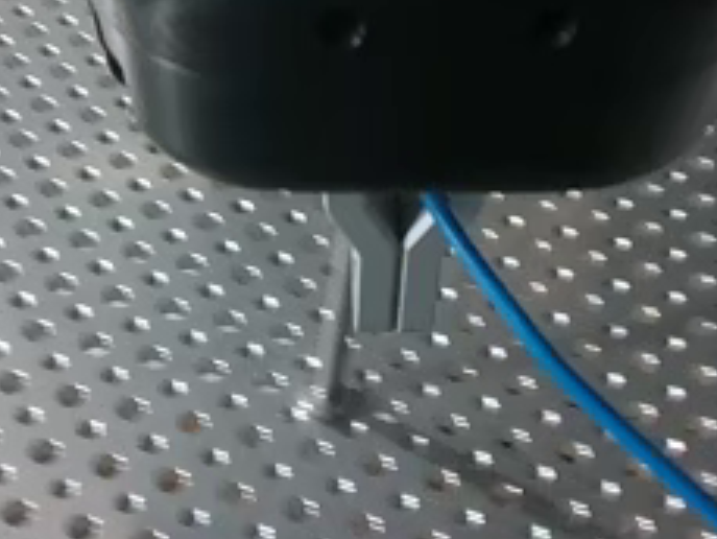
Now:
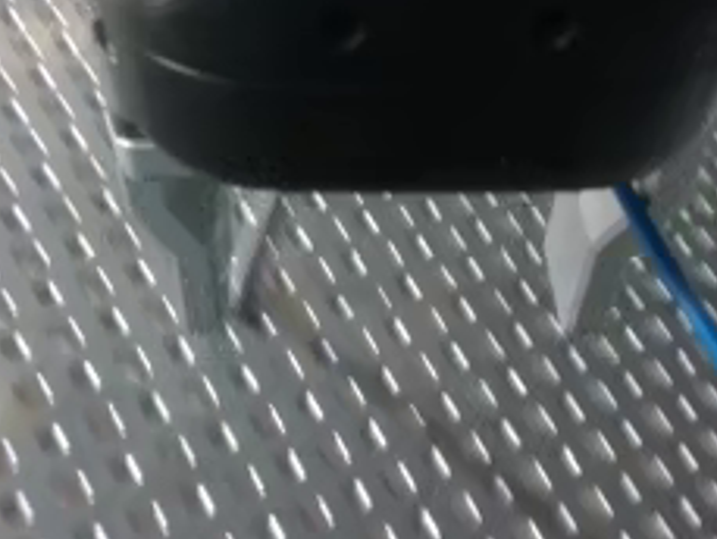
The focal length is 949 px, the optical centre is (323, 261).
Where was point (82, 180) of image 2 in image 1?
[171, 303]
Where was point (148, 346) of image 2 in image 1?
[252, 460]
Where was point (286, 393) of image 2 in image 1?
[385, 481]
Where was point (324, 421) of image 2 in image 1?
[424, 504]
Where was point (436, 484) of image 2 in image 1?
out of view
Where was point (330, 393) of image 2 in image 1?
[427, 473]
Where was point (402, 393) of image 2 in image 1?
[497, 459]
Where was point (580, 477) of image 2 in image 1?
[686, 515]
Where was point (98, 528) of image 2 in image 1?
out of view
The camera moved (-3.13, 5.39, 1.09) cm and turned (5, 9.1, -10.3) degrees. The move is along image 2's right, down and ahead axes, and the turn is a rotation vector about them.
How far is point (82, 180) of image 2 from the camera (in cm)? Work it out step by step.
Same point in image 1: (171, 303)
Lens distortion: small
Without the rotation = (171, 303) rotated by (-5, -9.1, 10.3) degrees = (-3, 346)
Shift in y = 346 − 180 = 166 px
Pixels from centre = 346 − 261 = 85 px
Depth = (focal length × move down − pixels from centre × move ahead) ÷ shift = (949 × 5.39 − 85 × 1.09) ÷ 166 = (5115.11 − 92.65) ÷ 166 = 5022.46 ÷ 166 = 30.3 cm
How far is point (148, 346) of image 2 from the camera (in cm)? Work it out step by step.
Same point in image 1: (252, 460)
Lens distortion: small
Without the rotation = (252, 460) rotated by (-5, -9.1, 10.3) degrees = (50, 524)
Shift in y = 524 − 346 = 178 px
Pixels from centre = 524 − 261 = 263 px
Depth = (focal length × move down − pixels from centre × move ahead) ÷ shift = (949 × 5.39 − 263 × 1.09) ÷ 178 = (5115.11 − 286.67) ÷ 178 = 4828.44 ÷ 178 = 27.1 cm
